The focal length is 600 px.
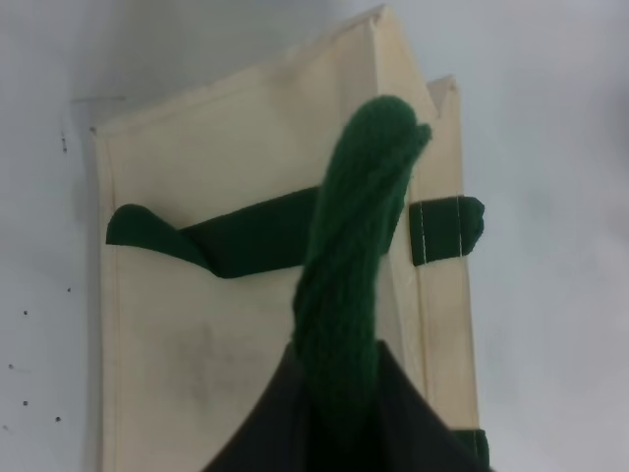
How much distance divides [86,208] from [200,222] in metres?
0.091

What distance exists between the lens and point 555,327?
0.477 meters

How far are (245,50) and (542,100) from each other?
0.814 ft

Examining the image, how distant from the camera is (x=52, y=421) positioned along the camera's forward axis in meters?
0.419

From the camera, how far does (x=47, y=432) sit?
0.418 m

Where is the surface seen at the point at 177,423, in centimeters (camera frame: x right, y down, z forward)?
(-9.4, 13.2, 41.8)

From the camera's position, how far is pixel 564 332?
0.477m

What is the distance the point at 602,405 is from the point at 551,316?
0.079m

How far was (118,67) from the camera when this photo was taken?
0.460 metres

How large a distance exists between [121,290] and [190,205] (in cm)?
8.1

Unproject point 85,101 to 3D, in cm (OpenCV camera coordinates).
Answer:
(-17.2, -9.8, 45.3)

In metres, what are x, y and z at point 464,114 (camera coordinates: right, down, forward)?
(0.123, -0.097, 0.491)

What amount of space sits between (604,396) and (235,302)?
11.80 inches

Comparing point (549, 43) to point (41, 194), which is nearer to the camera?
point (41, 194)

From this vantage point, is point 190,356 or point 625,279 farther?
point 625,279

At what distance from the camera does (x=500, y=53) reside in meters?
0.503

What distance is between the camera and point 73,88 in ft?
1.488

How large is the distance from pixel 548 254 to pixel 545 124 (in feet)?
0.355

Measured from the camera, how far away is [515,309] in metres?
0.474

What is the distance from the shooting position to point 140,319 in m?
0.434
